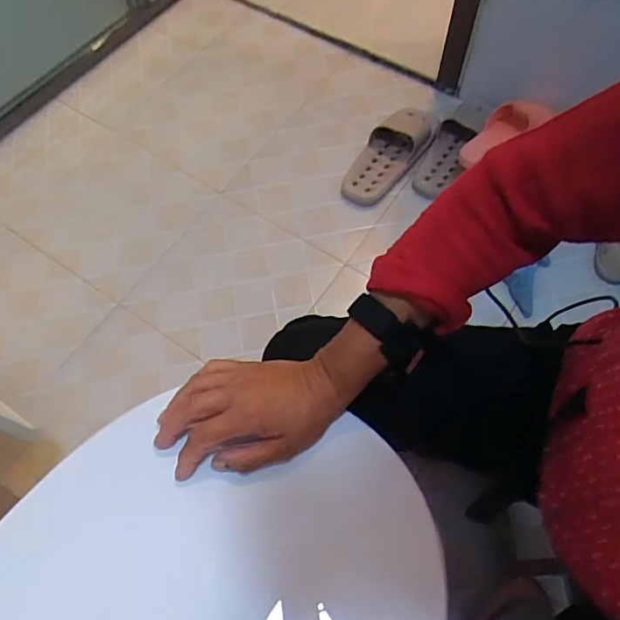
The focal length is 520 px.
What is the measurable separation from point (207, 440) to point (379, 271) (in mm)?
189

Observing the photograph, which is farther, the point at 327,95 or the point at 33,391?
the point at 327,95

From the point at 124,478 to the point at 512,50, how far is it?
1161 mm

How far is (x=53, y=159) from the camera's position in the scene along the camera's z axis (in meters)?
1.190

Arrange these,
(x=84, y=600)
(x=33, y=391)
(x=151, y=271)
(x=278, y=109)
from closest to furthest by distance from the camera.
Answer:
(x=84, y=600) < (x=33, y=391) < (x=151, y=271) < (x=278, y=109)

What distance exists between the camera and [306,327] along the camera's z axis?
0.585 meters

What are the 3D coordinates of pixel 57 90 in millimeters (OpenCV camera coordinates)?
(-623, -541, 1294)

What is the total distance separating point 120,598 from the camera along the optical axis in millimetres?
375

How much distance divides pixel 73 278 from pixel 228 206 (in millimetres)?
337

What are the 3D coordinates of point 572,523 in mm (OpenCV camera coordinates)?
(213, 173, 424)

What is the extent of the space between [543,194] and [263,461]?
28.8cm

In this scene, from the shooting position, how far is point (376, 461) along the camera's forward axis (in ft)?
1.429

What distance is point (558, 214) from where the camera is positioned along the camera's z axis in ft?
1.210

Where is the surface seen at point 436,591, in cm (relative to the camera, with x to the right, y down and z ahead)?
(9.6, 21.5, 39.9)

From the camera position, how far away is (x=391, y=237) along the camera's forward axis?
3.432 feet

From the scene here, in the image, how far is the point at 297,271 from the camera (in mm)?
1011

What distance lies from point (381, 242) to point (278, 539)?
72.2 cm

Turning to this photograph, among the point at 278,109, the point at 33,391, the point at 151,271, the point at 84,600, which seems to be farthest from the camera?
the point at 278,109

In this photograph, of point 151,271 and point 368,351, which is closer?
point 368,351

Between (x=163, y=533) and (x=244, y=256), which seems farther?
(x=244, y=256)

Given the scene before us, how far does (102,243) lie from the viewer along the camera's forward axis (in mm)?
1071

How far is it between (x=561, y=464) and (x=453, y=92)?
0.974 metres

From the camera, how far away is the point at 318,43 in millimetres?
1380
